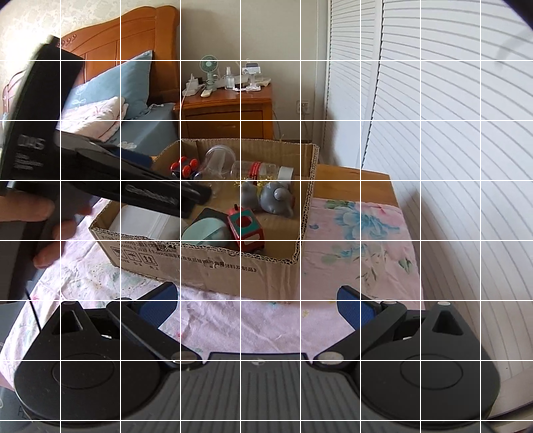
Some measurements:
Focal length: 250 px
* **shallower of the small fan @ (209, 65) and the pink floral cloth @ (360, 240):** the pink floral cloth
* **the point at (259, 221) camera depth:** 33cm
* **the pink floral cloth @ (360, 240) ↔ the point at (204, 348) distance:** 24cm
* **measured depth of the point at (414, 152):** 45cm
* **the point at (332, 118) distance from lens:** 123cm
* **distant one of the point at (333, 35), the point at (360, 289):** the point at (333, 35)
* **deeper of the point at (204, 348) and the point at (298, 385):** the point at (204, 348)
